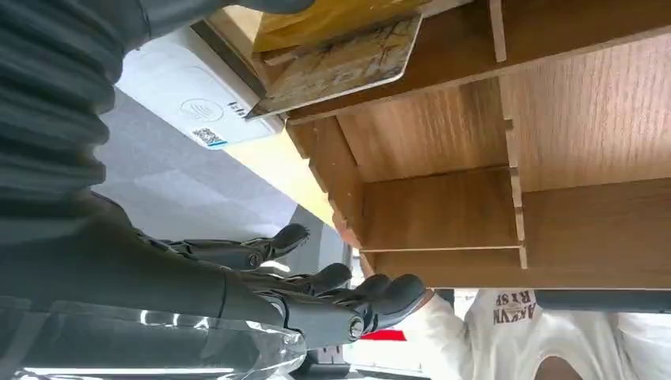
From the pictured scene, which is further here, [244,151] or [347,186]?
[244,151]

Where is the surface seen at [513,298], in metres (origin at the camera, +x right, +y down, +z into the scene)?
(0.366, 0.217, 0.699)

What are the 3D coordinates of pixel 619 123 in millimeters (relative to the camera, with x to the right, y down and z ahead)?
(149, -37, 179)

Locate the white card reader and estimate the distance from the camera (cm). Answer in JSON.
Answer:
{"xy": [190, 104], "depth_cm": 25.0}

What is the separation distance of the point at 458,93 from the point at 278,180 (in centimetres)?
28.0

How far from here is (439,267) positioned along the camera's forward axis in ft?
0.76

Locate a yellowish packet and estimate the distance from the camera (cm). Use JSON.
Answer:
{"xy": [332, 16], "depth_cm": 14.1}

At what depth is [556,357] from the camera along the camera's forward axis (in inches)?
24.51

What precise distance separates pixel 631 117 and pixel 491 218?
0.282ft

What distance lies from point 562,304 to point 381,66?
1.264ft

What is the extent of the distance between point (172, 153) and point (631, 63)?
2.05 meters

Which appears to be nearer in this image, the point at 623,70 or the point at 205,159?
the point at 623,70

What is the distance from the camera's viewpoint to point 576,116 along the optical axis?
18.2 centimetres

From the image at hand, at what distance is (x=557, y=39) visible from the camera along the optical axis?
0.406 ft

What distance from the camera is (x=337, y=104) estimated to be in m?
0.16

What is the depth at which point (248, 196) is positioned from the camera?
7.845 ft

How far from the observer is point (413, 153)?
8.89 inches

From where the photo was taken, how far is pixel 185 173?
213.2 centimetres
